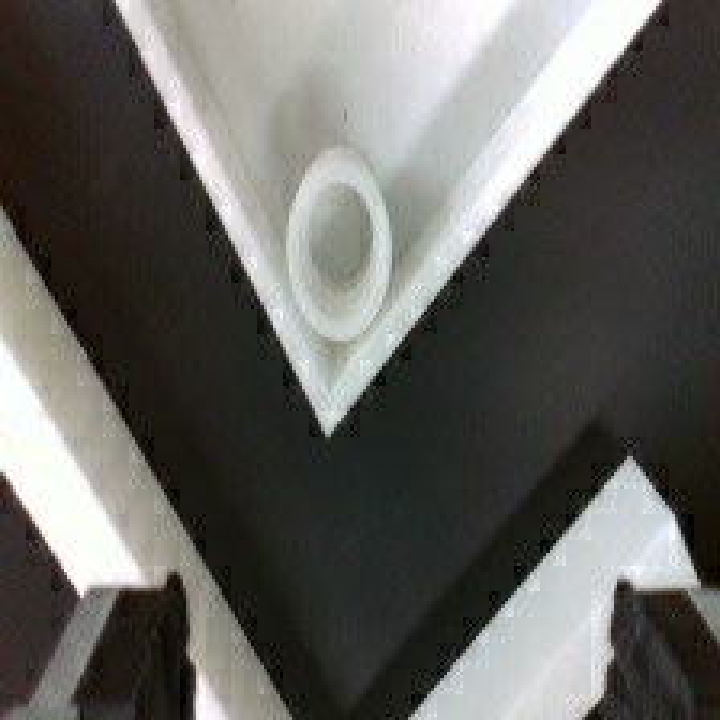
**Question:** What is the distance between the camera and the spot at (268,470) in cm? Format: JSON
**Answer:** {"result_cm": 19.5}

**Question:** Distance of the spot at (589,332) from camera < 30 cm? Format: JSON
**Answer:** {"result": true}

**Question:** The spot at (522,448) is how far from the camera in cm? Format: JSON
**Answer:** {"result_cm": 19.9}

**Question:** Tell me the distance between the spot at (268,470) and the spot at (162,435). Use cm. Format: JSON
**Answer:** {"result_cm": 4.0}

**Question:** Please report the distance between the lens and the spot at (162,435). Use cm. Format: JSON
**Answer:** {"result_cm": 19.1}

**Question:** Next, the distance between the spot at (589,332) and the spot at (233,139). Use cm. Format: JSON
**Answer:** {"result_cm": 13.6}

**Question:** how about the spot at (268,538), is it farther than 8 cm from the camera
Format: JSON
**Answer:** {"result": true}

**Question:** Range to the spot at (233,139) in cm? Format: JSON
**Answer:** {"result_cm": 17.1}

